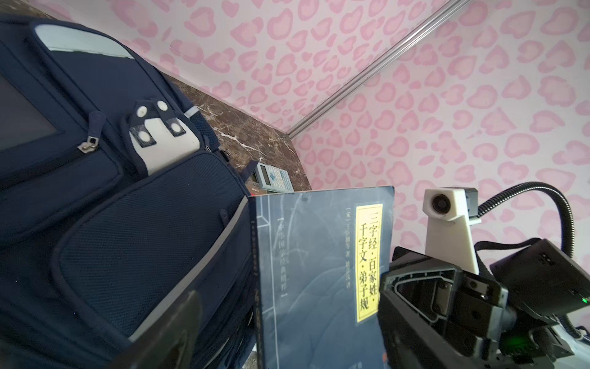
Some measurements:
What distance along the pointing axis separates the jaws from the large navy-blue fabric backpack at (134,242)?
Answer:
Something like 9 cm.
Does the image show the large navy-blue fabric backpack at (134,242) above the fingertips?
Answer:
Yes.
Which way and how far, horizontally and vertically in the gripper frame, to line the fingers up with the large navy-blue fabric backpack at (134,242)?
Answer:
It's 15 cm to the left and 5 cm down.
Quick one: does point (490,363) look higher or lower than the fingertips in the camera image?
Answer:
Point (490,363) is lower in the camera image.
